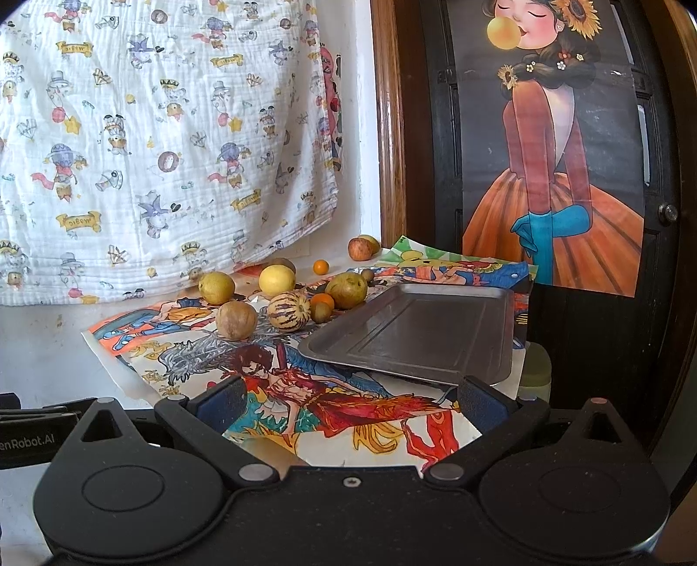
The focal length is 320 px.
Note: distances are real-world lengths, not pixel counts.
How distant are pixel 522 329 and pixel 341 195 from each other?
0.62 metres

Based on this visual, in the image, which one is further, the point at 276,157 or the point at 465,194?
the point at 465,194

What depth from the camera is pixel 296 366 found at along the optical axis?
30.1 cm

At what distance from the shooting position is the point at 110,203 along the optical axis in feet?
1.19

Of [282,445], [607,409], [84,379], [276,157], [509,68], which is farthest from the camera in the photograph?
[509,68]

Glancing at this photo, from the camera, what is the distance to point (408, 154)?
32.41 inches

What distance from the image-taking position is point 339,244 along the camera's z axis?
860 millimetres

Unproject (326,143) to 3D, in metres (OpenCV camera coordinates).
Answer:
(-0.061, -0.372, 0.712)

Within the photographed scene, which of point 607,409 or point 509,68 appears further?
point 509,68

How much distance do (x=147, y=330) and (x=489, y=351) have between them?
0.42m

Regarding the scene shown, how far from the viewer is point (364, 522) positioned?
4.4 centimetres

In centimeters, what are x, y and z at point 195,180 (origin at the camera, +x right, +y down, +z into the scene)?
(-25.5, -19.6, 46.5)

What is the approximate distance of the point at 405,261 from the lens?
78.3 cm

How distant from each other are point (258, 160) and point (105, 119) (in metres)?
0.30

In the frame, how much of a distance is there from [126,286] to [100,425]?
0.44m

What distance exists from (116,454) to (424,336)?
338 mm

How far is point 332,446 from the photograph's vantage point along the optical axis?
156 mm

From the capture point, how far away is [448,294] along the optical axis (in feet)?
1.66

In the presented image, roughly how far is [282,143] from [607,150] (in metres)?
0.88

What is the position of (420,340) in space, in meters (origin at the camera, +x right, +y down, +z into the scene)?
(0.075, 0.044, 0.351)

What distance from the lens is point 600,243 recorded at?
2.420ft

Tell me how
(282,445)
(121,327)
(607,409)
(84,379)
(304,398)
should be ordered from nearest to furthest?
(607,409), (282,445), (304,398), (84,379), (121,327)

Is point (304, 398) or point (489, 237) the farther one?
point (489, 237)
